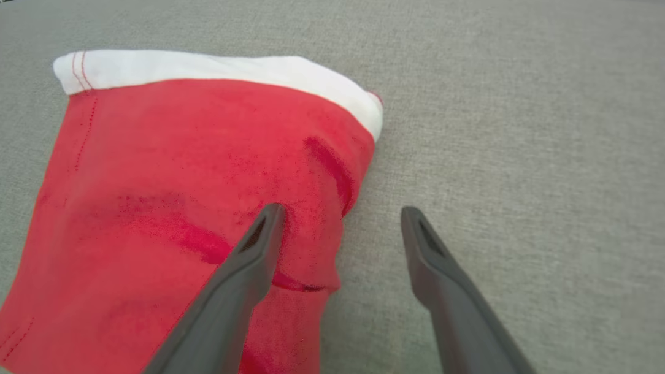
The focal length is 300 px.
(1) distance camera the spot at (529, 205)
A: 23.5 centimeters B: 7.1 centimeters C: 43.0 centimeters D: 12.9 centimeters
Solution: D: 12.9 centimeters
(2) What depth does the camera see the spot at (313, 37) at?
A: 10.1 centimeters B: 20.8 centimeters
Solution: B: 20.8 centimeters
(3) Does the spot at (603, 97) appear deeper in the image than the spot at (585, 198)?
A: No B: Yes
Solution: B: Yes
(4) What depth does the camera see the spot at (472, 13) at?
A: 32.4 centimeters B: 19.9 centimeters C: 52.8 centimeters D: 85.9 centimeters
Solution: B: 19.9 centimeters
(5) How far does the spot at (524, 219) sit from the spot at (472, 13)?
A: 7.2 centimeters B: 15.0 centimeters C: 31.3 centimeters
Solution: B: 15.0 centimeters
